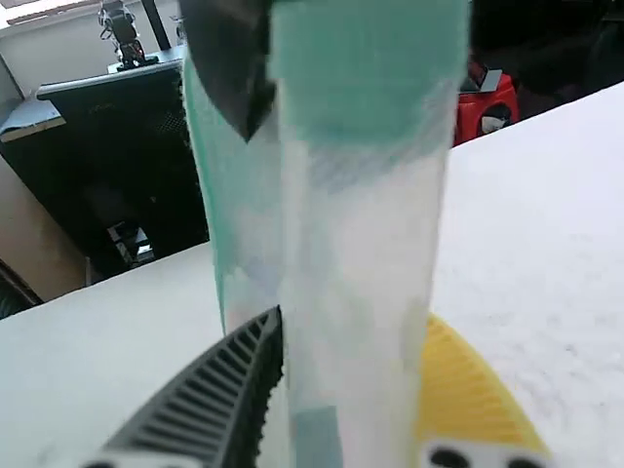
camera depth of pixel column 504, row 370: 0.292 m.
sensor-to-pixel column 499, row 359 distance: 0.299 m.
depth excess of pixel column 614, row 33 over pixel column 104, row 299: 0.948 m.
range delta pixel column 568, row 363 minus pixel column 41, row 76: -1.368 m.
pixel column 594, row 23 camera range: 1.492 m.
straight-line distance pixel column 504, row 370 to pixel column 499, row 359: 0.009 m.
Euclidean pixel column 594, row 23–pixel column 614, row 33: 0.127 m.
